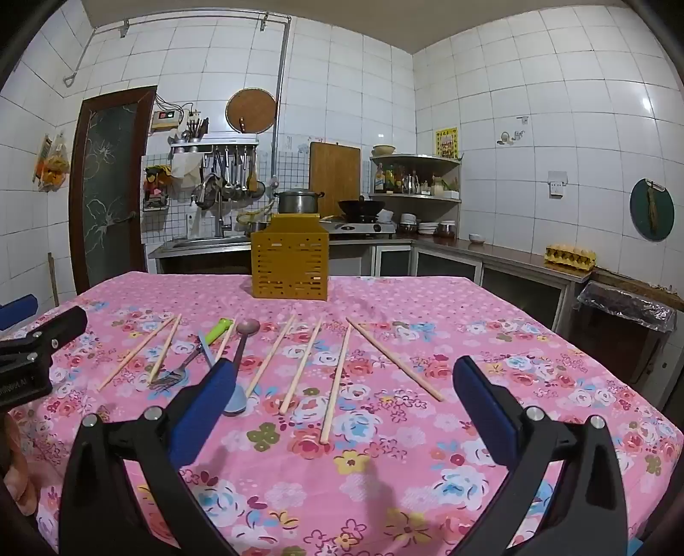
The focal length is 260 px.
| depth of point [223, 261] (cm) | 122.7 |
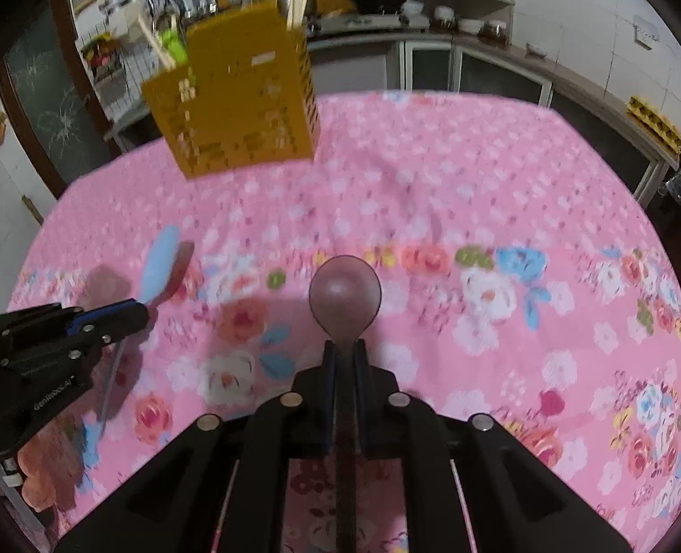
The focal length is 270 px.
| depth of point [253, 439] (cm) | 5.9 |
